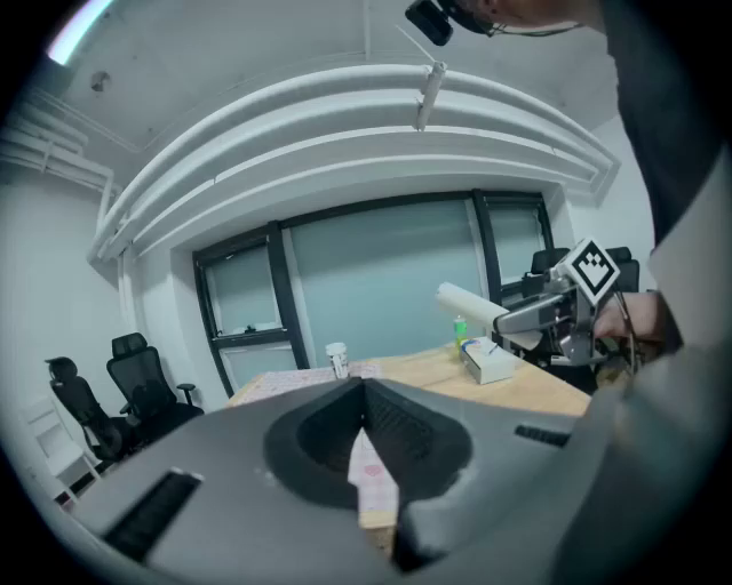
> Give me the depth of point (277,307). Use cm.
132.3 cm.
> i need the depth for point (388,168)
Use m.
0.914 m.
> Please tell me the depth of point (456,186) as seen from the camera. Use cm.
111.6 cm.
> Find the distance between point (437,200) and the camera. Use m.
1.221 m.
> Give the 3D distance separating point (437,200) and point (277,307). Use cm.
156.1 cm.
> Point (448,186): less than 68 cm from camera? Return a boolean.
False
